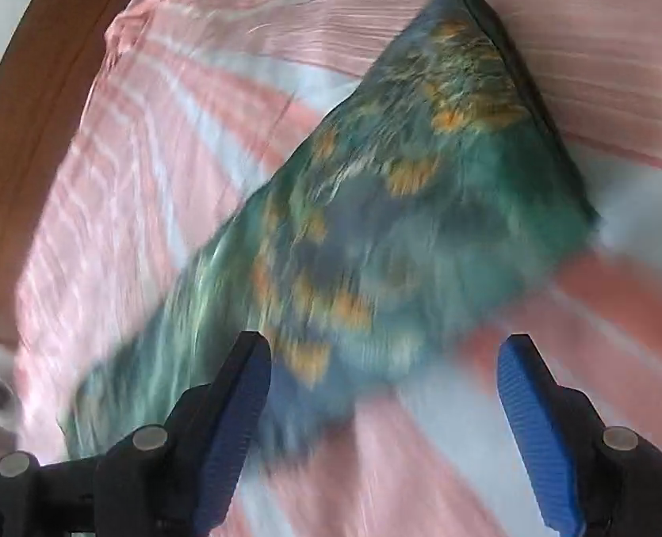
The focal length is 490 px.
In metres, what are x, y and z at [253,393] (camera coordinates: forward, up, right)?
(0.107, -0.028, -0.018)

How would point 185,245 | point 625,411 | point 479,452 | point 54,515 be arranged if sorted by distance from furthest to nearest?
1. point 185,245
2. point 479,452
3. point 625,411
4. point 54,515

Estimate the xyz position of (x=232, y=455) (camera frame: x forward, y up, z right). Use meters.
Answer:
(0.090, -0.037, -0.020)

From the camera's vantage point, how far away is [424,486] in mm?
137

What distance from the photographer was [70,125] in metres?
1.583

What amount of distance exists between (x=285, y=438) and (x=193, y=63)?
2.623 ft

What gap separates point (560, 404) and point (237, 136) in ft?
1.156

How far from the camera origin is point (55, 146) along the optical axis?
159.5 centimetres

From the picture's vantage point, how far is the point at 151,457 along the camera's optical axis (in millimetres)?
73

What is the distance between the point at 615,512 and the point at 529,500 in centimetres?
6.2

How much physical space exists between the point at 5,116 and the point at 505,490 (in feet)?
6.530

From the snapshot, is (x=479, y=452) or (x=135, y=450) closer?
(x=135, y=450)

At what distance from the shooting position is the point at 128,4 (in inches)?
55.99

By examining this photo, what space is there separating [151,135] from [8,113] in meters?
1.119

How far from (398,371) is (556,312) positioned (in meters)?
0.057

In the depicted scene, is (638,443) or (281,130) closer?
(638,443)

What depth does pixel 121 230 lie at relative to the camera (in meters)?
0.800

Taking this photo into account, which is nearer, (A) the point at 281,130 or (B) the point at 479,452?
(B) the point at 479,452

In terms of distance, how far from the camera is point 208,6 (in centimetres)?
111.4

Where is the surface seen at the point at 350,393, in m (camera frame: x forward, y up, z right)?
(0.173, -0.045, 0.006)

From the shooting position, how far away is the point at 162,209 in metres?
0.559

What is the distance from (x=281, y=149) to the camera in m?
0.317

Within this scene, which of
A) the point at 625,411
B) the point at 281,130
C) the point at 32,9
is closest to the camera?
the point at 625,411
